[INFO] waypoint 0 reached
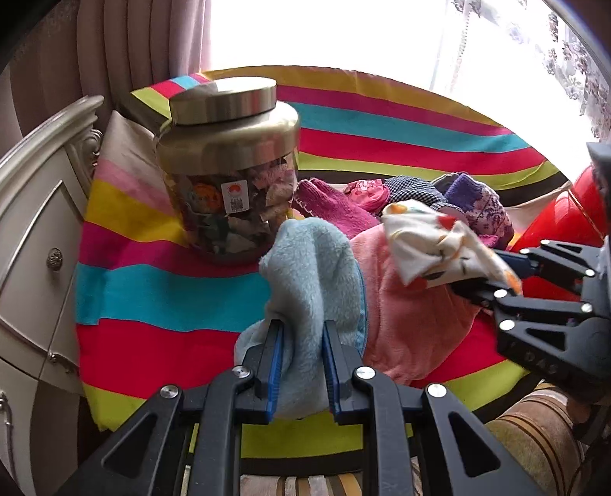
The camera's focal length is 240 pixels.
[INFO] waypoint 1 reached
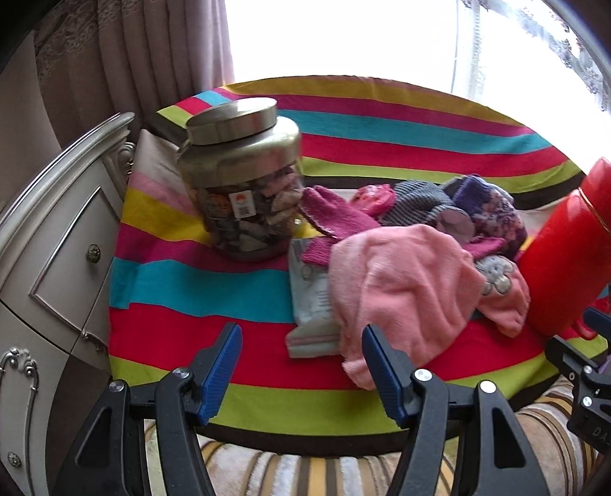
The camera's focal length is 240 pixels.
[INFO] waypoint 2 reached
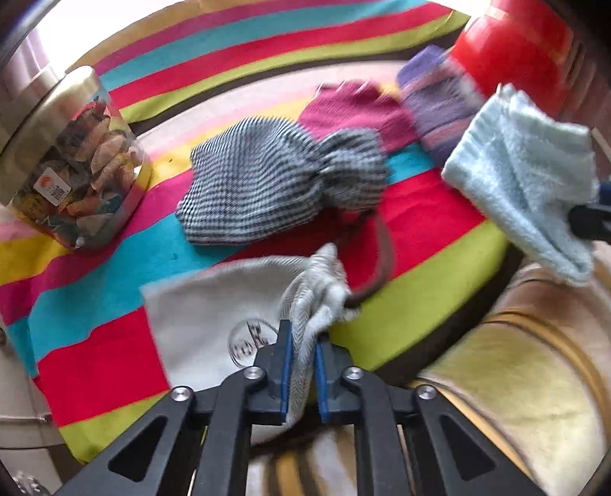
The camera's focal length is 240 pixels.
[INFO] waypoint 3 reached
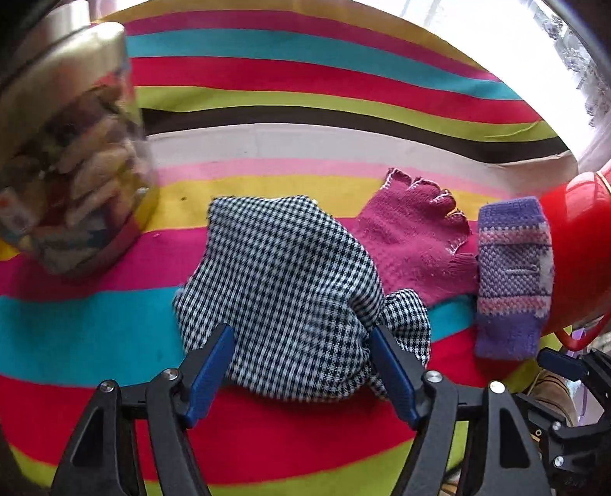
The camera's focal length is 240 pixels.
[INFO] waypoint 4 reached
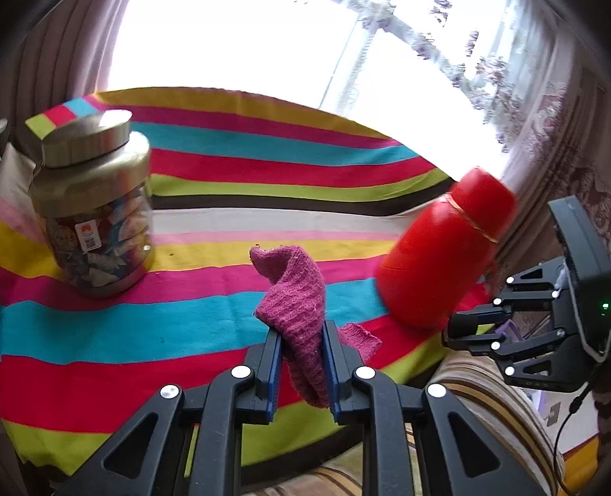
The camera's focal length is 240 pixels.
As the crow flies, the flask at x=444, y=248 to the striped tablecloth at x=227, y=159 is seventeen inches.
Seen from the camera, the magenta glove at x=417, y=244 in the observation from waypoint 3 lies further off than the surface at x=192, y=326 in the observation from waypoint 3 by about two inches.
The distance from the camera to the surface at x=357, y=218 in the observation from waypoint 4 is nineteen inches.
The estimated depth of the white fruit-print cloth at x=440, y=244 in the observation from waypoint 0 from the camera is five inches.
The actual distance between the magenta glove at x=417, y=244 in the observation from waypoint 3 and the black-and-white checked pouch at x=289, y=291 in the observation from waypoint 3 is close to four inches.
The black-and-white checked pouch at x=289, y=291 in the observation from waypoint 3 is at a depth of four inches.
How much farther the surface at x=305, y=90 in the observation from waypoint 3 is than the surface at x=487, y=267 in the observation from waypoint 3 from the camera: six inches.
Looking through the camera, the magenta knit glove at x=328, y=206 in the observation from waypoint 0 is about nine inches away.
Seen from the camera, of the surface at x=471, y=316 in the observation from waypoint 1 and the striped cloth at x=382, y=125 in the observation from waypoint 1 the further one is the striped cloth at x=382, y=125 in the observation from waypoint 1.
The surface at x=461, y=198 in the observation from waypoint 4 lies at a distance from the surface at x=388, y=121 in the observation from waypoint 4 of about twenty-four inches.
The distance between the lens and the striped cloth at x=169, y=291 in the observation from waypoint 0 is eight inches.
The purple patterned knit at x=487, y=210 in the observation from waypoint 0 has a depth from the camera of ten inches.
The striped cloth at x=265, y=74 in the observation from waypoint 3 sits eleven inches from the camera.
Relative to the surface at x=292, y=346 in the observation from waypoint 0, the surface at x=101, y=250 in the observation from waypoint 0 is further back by three inches.
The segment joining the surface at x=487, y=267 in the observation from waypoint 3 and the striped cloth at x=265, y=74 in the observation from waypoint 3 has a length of fourteen inches.
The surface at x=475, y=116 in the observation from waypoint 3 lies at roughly twelve inches from the camera.
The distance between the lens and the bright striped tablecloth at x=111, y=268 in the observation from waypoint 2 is six inches.
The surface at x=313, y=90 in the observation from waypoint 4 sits twenty-two inches from the camera.
